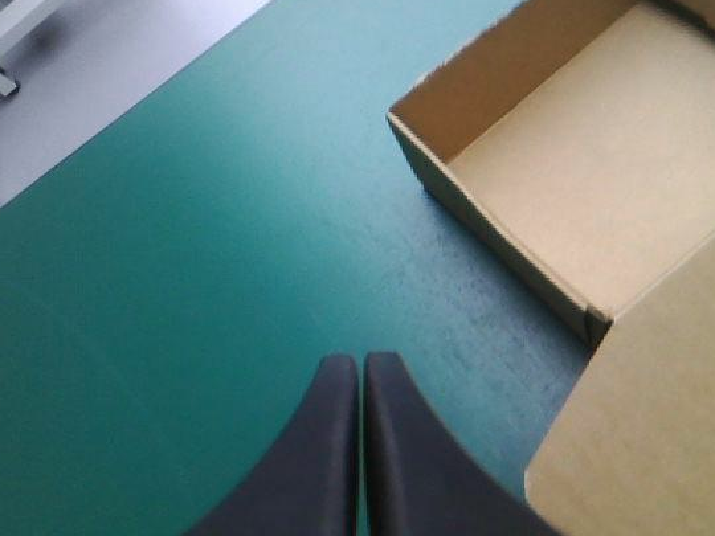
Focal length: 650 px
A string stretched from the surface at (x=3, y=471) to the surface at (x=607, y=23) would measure 60.1 cm.
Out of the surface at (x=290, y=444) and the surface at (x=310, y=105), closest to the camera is the surface at (x=290, y=444).
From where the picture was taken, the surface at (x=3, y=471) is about 54.3 cm away.
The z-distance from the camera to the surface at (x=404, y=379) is 10.6 cm.
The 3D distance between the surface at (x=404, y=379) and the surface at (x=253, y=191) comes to 48.3 cm.
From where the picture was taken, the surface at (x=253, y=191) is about 57.1 cm away.
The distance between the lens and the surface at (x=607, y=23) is 51.1 cm.
